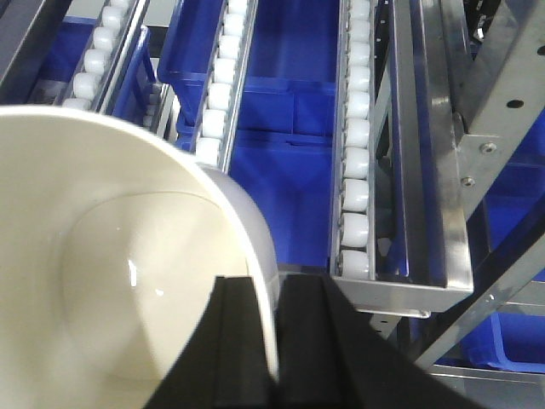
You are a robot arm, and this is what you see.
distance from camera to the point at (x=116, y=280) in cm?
~17.4 centimeters
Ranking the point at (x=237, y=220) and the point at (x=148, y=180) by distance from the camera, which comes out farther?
the point at (x=148, y=180)
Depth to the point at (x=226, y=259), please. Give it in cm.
~16.6 centimeters
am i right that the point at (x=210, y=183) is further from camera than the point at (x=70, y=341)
nope
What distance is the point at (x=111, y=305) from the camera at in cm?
~17.3 centimeters
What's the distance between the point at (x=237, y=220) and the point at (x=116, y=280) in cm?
~9.8 centimeters
